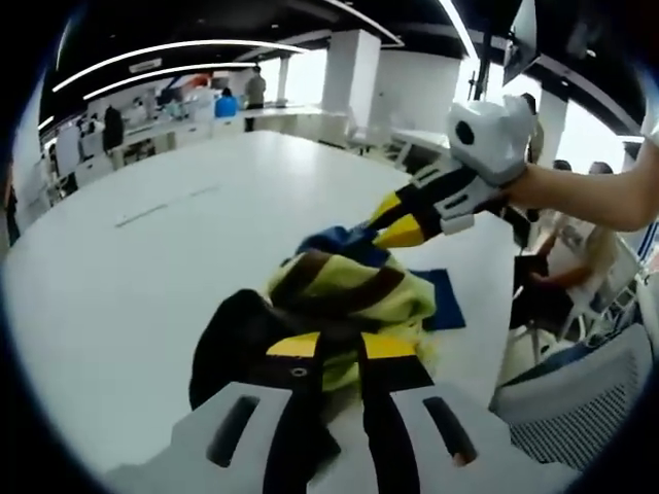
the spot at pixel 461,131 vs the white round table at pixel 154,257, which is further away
The farther one is the white round table at pixel 154,257.
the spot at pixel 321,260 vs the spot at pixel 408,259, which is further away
The farther one is the spot at pixel 408,259.
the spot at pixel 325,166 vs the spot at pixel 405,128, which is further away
The farther one is the spot at pixel 405,128.
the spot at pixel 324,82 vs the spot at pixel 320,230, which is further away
The farther one is the spot at pixel 324,82.
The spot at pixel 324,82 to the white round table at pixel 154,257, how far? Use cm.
I'd say 445.6 cm.
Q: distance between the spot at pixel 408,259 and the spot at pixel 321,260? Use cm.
Roughly 17.0 cm in a straight line.
